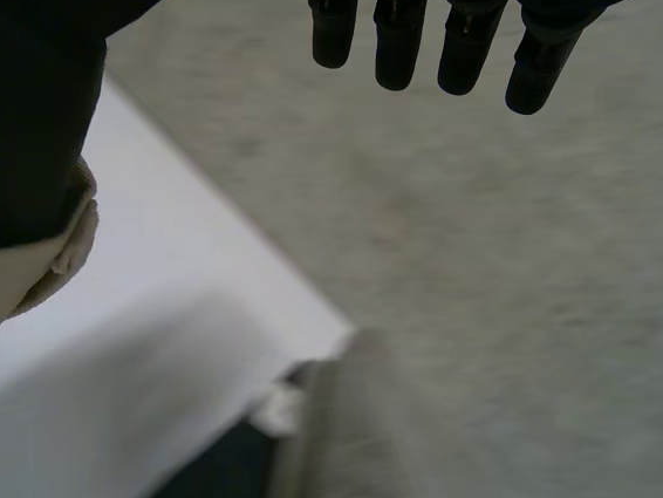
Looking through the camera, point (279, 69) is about 54.9 centimetres away.
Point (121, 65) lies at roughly 57.5 centimetres from the camera.
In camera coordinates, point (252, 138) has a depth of 57.4 centimetres.
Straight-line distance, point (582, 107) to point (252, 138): 37.8 centimetres.
